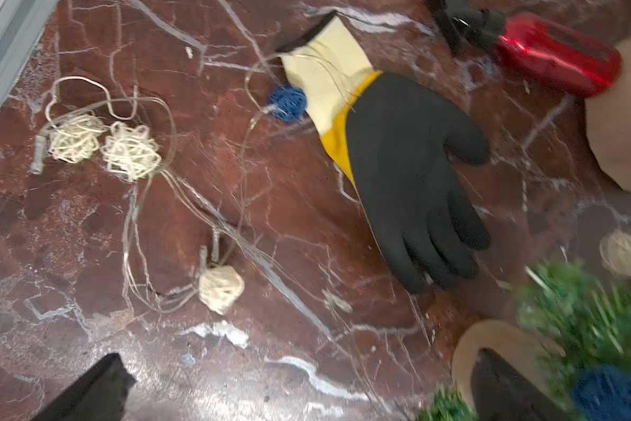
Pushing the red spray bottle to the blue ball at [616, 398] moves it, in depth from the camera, closer
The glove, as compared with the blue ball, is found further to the left in the image.
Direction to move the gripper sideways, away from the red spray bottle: left.
